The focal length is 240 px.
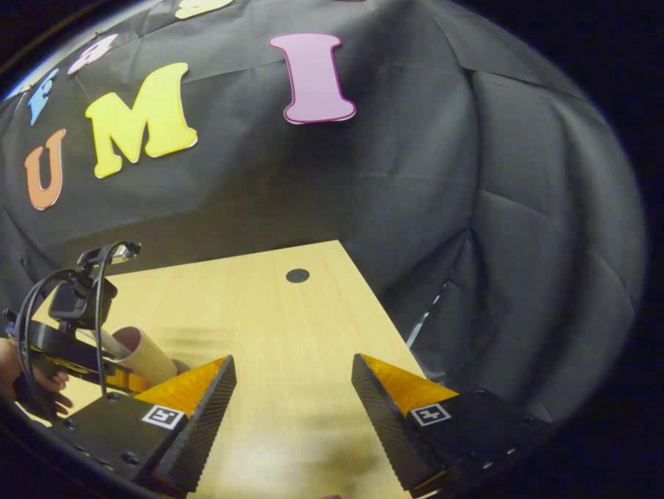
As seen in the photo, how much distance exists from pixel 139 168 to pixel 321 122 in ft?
1.468

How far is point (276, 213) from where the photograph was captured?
573mm

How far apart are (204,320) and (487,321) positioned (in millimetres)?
817

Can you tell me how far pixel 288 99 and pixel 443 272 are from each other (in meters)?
0.763

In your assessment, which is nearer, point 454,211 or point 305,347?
point 305,347

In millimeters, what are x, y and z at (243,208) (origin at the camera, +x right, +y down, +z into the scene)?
(-207, -117, 545)

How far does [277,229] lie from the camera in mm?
597

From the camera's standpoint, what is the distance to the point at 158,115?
364 millimetres

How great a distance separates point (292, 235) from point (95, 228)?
0.593 m

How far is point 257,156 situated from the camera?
0.487 metres

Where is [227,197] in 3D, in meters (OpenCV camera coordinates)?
(-0.239, -0.144, 0.520)

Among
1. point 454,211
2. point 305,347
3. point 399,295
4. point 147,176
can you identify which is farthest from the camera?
point 399,295

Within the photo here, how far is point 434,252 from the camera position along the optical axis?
29.48 inches

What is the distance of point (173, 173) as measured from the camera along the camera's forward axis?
0.449 metres

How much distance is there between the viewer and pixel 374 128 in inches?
19.93

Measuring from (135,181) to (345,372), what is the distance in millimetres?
650

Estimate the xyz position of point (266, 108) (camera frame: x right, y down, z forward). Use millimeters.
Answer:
(-122, -355, 432)

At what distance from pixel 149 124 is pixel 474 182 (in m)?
0.892

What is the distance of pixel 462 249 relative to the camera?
29.20 inches

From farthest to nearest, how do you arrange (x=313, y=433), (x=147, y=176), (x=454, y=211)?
(x=454, y=211), (x=147, y=176), (x=313, y=433)

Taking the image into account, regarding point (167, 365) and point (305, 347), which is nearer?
point (167, 365)

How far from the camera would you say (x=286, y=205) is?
56.8 centimetres

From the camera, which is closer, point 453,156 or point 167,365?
point 167,365
